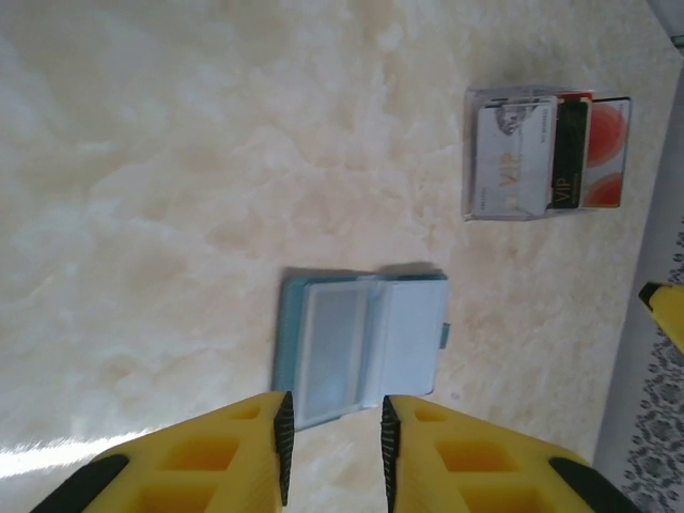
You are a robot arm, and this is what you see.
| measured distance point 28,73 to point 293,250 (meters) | 0.151 |
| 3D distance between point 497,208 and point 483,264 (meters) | 0.064 |
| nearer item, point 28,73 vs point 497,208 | point 28,73 |
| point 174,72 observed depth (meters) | 0.201 |
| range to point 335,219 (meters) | 0.276 |
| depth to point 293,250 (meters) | 0.259 |
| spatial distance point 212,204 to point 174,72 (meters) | 0.066 |
